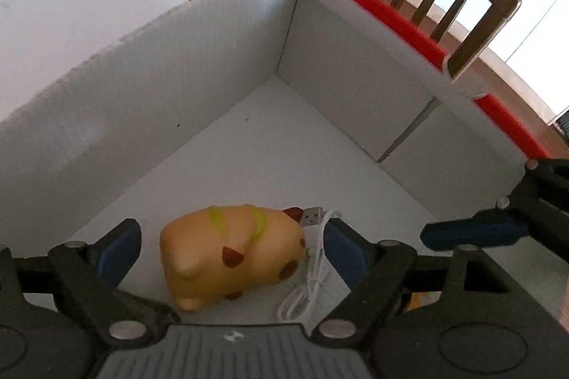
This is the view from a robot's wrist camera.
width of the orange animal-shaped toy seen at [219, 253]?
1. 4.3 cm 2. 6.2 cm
1. 4.3 cm
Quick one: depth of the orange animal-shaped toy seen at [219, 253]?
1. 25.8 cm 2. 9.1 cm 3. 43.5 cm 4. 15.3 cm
4. 15.3 cm
